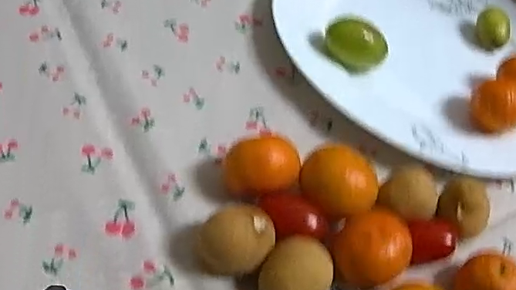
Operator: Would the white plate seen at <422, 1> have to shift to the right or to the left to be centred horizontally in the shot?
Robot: Left.
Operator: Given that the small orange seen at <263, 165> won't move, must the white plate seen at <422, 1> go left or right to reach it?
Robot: Left.
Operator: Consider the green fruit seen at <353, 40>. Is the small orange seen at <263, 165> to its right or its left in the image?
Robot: Left.
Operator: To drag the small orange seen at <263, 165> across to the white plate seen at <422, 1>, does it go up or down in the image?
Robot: Up.
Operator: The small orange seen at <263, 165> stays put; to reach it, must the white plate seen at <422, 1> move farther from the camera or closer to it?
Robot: Closer.
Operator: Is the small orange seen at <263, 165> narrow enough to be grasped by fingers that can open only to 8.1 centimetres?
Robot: Yes.
